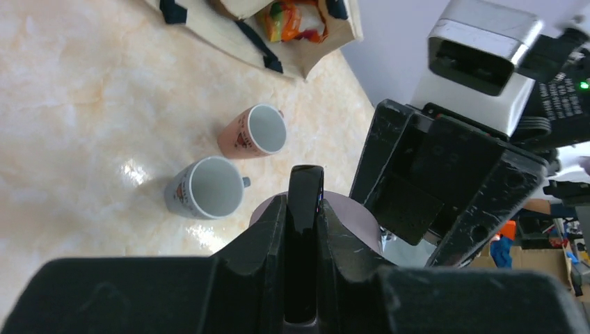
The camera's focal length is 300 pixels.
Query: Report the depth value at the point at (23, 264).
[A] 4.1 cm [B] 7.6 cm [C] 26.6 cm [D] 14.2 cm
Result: C
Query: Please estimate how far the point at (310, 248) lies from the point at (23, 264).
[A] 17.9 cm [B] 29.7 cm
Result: B
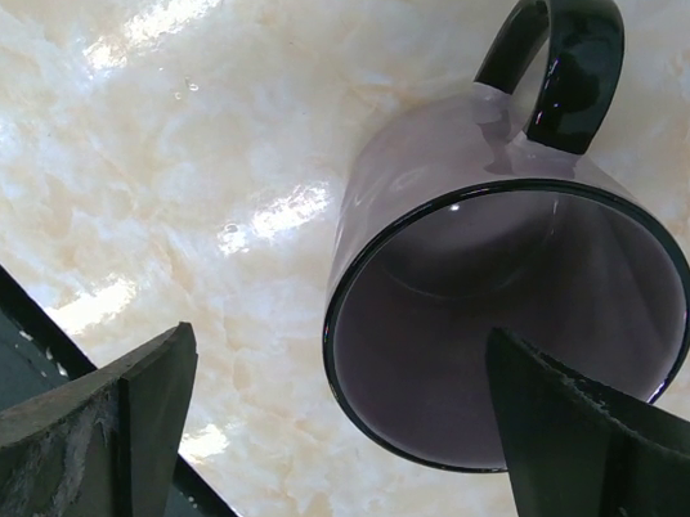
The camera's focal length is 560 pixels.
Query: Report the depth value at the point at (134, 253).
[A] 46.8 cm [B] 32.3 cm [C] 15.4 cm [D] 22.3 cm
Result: D
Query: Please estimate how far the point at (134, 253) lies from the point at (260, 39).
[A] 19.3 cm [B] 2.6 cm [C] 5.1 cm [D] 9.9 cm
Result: D
